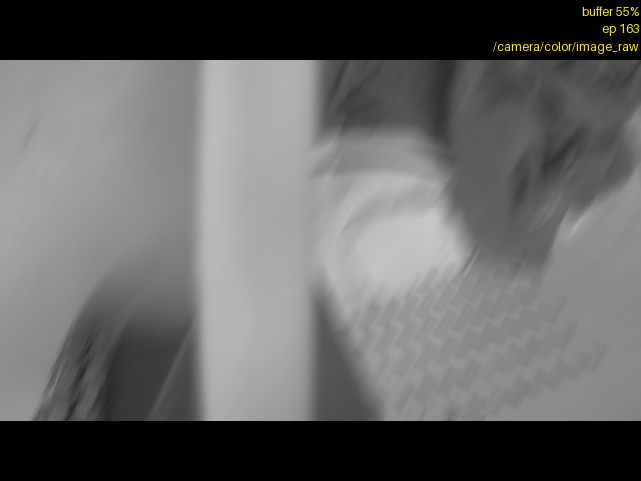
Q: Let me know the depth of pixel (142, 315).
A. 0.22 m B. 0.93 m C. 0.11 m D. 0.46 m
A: D
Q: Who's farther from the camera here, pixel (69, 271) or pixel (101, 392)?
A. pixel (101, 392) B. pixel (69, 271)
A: B
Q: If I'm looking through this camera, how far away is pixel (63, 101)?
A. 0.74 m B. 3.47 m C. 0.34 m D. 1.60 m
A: C
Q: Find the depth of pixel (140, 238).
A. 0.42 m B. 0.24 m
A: A
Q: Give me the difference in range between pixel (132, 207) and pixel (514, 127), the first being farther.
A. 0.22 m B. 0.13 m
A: A
